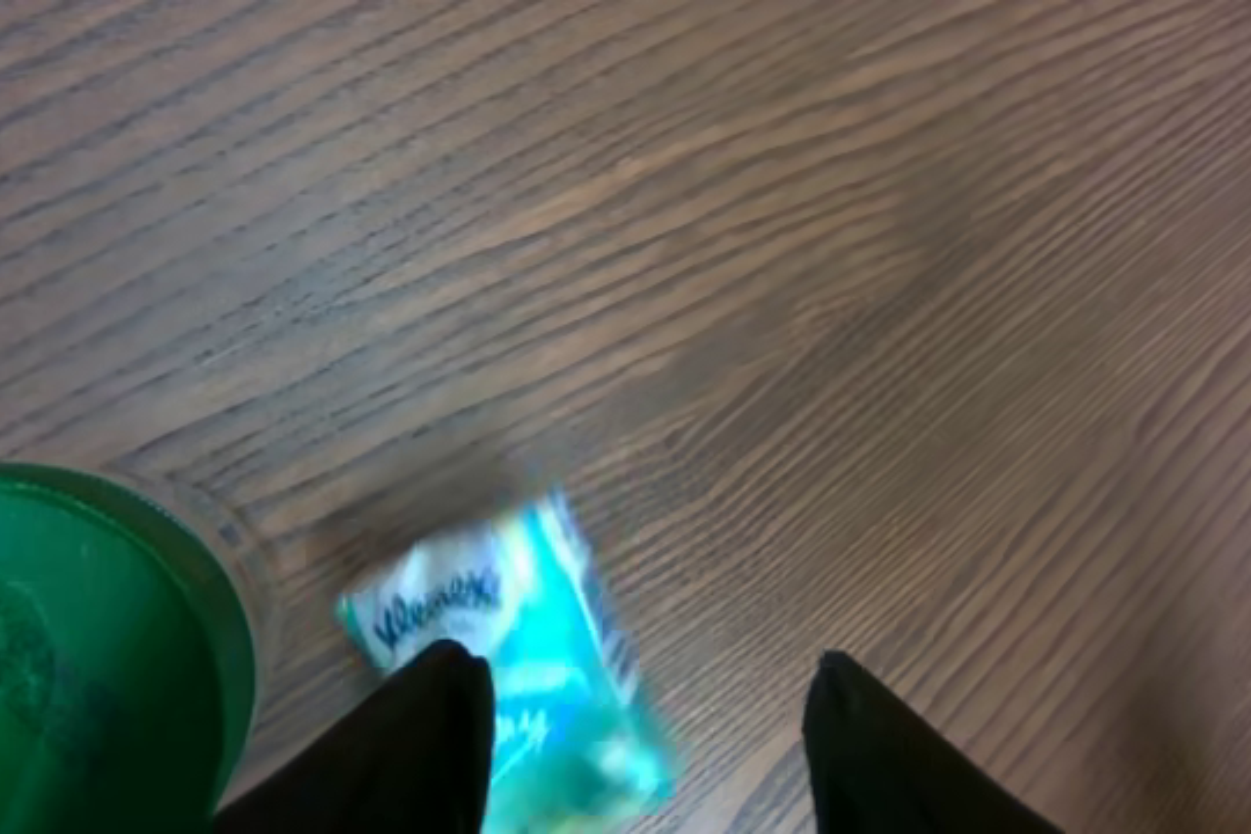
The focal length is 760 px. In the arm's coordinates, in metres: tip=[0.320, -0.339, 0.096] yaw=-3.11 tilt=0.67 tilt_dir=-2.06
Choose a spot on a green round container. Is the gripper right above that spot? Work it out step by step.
Green round container: at (38, 661)
Spot straight below the gripper: (497, 597)
Offset right in the image: about -0.068 m
Offset up in the image: about 0.004 m
Image right, in the arm's axes = (cos(yaw), sin(yaw)) = (cos(-3.11), sin(-3.11)) = (-1.000, -0.032)
Image up, in the arm's axes = (-sin(yaw), cos(yaw)) = (0.032, -1.000)
Move = offset right * image right + offset up * image up = -0.068 * (-1.000, -0.032) + 0.004 * (0.032, -1.000) = (0.068, -0.002) m
Goal = tip + move = (0.320, -0.339) + (0.068, -0.002) = (0.388, -0.341) m
Distance to move = sqrt(0.068^2 + (-0.002)^2) = 0.068 m
Lined up (within 0.02 m)? 0.068 >= 0.02, so no
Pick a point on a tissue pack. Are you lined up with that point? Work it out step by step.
Tissue pack: at (513, 675)
Spot straight below the gripper: (497, 597)
Offset right in the image: about 0.003 m
Offset up in the image: about -0.018 m
Image right, in the arm's axes = (cos(yaw), sin(yaw)) = (cos(-3.11), sin(-3.11)) = (-1.000, -0.032)
Image up, in the arm's axes = (-sin(yaw), cos(yaw)) = (0.032, -1.000)
Move = offset right * image right + offset up * image up = 0.003 * (-1.000, -0.032) + (-0.018) * (0.032, -1.000) = (-0.004, 0.018) m
Goal = tip + move = (0.320, -0.339) + (-0.004, 0.018) = (0.316, -0.321) m
Distance to move = sqrt((-0.004)^2 + 0.018^2) = 0.018 m
Lined up (within 0.02 m)? 0.018 < 0.02, so yes
